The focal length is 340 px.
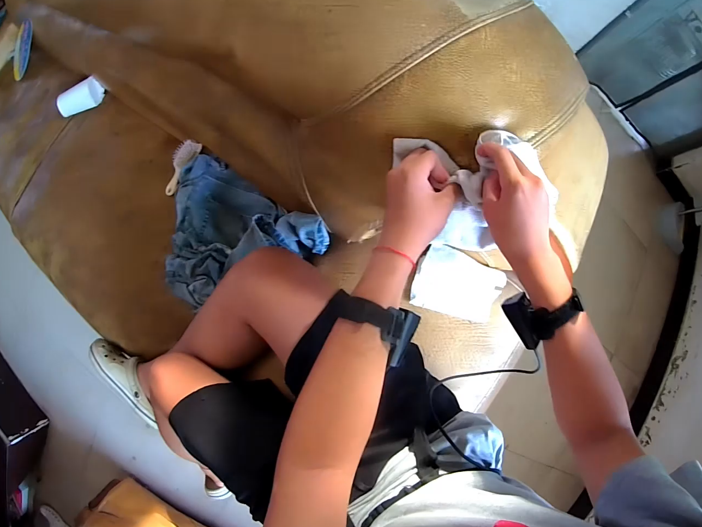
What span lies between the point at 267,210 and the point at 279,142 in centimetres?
18.8

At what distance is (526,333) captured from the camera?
355mm

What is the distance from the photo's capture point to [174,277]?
2.204 feet

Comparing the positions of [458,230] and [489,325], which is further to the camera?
[489,325]

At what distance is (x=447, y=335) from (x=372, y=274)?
12.73 inches

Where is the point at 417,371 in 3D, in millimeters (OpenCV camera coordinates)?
(100, 165, 484)

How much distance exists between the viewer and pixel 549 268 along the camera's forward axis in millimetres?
307

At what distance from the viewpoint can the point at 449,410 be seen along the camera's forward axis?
1.532 feet

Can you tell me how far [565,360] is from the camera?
0.30 meters

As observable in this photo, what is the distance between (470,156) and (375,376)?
0.915 ft

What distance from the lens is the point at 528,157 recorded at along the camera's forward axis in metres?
0.36

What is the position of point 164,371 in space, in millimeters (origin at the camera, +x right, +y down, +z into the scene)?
(-328, 185, 499)

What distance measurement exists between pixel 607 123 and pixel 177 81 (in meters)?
1.83

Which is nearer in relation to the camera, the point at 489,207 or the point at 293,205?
the point at 489,207

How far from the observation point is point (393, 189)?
0.36m

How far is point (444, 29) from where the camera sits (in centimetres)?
31.4

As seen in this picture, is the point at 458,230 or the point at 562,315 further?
the point at 458,230

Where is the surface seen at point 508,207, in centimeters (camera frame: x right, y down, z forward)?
(16.2, -5.9, 31.6)

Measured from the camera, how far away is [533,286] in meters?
0.32

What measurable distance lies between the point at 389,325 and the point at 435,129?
0.24m

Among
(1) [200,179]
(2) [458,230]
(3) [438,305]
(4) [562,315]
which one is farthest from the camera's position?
(1) [200,179]

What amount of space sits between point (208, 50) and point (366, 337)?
1.679ft

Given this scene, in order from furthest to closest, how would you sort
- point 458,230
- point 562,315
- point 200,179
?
point 200,179 > point 458,230 > point 562,315
